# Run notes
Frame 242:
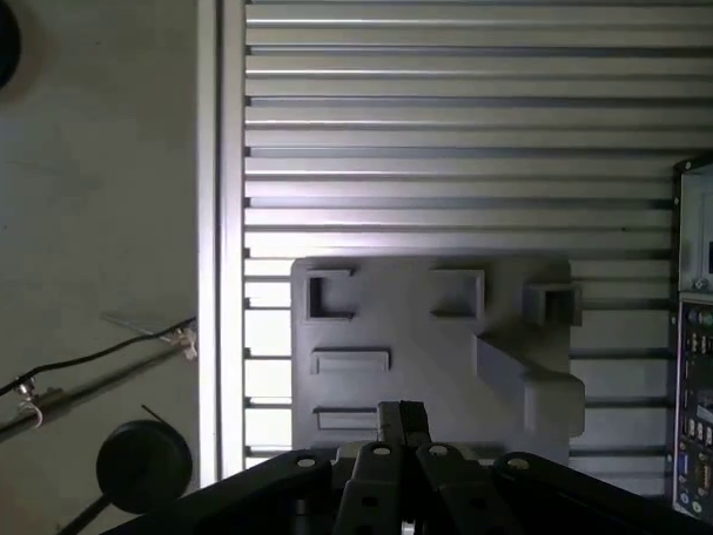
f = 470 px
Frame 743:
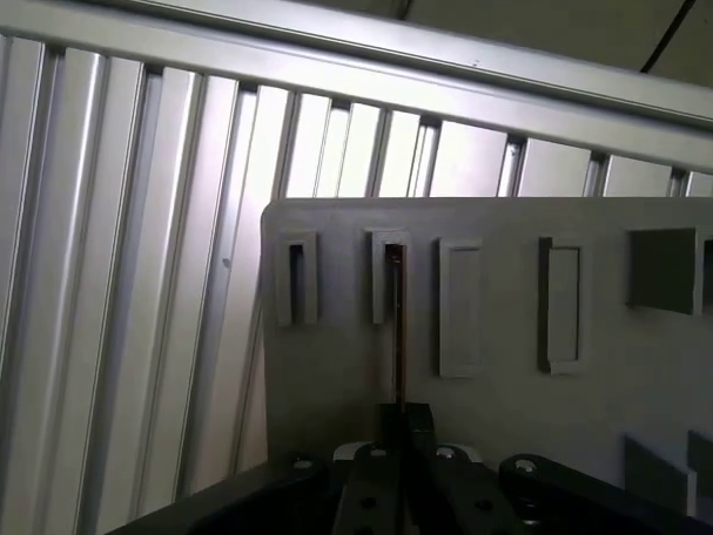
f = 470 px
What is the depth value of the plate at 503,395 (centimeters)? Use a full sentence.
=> The image puts the plate at 503,395 at a depth of 20.1 cm.
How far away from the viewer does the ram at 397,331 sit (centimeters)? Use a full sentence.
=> As far as I can tell, the ram at 397,331 is 18.6 cm from the camera.
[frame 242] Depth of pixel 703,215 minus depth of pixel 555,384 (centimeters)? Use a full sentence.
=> With pixel 555,384 set to zero depth, pixel 703,215 sits at 12.6 cm.
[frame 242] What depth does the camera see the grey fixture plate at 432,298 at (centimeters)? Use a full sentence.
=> The grey fixture plate at 432,298 has a depth from the camera of 35.5 cm.
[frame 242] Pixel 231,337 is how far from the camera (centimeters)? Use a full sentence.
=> Pixel 231,337 is at a depth of 36.7 cm.
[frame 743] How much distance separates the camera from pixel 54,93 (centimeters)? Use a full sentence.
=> Measured from the camera, pixel 54,93 is 19.5 cm away.
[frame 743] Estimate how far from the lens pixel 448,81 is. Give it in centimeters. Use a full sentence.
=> The camera sees pixel 448,81 at a depth of 20.7 cm.
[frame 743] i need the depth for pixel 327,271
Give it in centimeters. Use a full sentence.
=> Pixel 327,271 lies at roughly 19.1 cm from the camera.
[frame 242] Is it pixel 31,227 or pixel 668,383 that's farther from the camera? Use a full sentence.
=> Out of pixel 31,227 and pixel 668,383, the one further from the camera is pixel 31,227.
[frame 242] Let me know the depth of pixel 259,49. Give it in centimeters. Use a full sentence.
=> The distance between the lens and pixel 259,49 is 36.7 cm.
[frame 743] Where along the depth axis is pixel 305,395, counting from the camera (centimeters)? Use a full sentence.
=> Seen from the camera, pixel 305,395 lies at a depth of 19.6 cm.
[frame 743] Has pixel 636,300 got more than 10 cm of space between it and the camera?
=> Yep.
